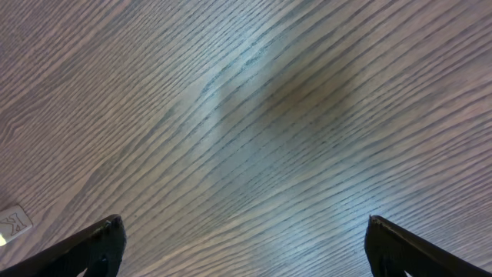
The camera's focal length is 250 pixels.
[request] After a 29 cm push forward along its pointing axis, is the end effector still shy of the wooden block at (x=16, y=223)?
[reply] no
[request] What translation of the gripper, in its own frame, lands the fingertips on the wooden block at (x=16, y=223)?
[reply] left by 250 mm, down by 127 mm, forward by 134 mm
